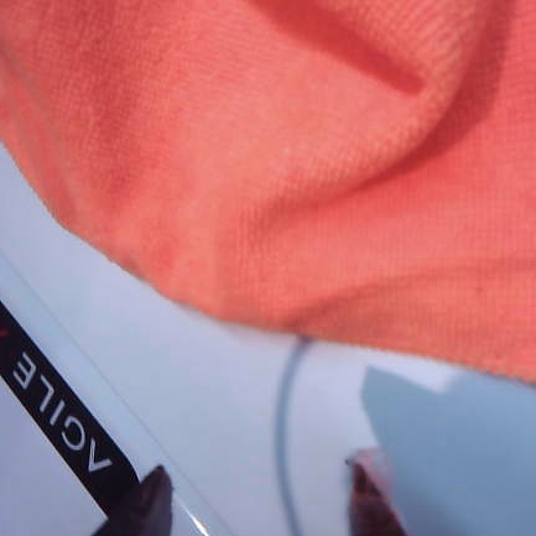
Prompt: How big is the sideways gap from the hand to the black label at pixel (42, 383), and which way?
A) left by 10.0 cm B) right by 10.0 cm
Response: A

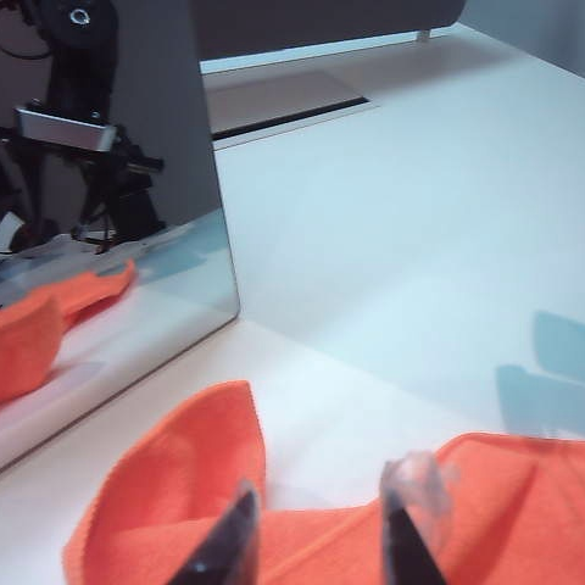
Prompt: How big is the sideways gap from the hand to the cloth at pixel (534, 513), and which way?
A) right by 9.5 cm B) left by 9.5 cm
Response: A

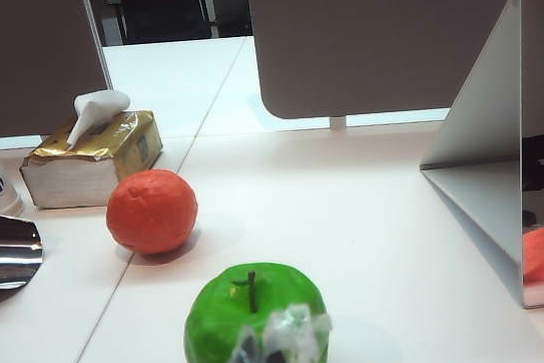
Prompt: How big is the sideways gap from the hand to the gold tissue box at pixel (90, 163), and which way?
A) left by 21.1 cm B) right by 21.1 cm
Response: A

